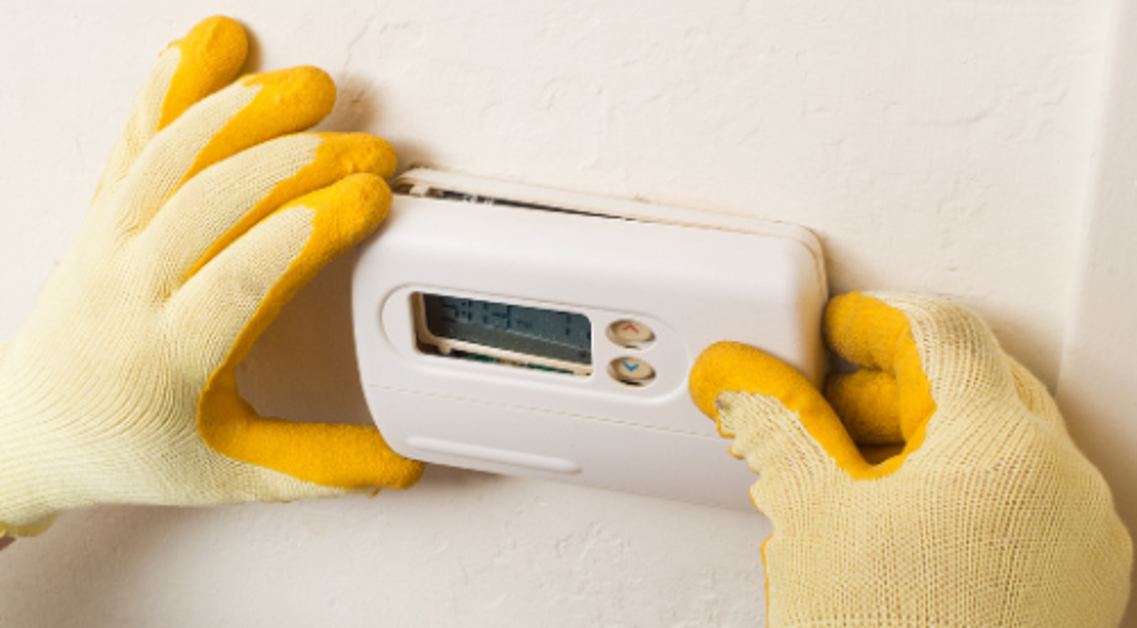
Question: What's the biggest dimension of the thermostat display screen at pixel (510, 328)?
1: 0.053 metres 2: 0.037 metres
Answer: 1: 0.053 metres

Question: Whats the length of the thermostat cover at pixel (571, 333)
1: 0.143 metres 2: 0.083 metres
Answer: 1: 0.143 metres

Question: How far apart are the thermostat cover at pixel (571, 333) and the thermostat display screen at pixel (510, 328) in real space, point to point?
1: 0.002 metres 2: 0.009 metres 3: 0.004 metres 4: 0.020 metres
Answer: 4: 0.020 metres

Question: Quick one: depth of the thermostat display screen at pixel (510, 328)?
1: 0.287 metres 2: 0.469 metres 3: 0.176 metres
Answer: 2: 0.469 metres

